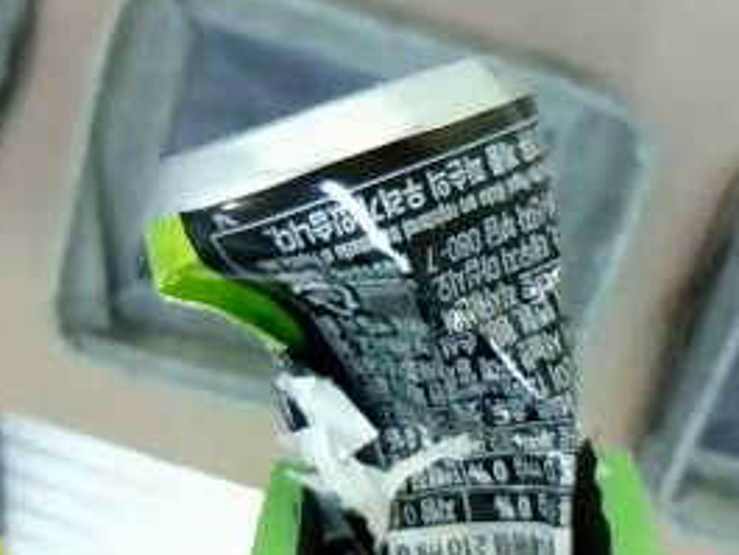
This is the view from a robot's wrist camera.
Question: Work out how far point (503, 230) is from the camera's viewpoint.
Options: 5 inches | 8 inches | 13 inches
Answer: 5 inches

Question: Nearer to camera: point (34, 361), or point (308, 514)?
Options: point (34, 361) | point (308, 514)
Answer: point (308, 514)

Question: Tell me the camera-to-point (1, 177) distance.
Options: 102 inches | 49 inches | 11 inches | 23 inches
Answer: 23 inches

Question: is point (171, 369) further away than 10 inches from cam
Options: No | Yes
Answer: Yes

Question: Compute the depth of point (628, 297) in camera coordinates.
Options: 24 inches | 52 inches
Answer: 24 inches

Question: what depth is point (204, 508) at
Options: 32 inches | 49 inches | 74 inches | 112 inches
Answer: 32 inches

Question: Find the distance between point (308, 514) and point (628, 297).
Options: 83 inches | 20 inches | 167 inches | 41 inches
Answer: 20 inches

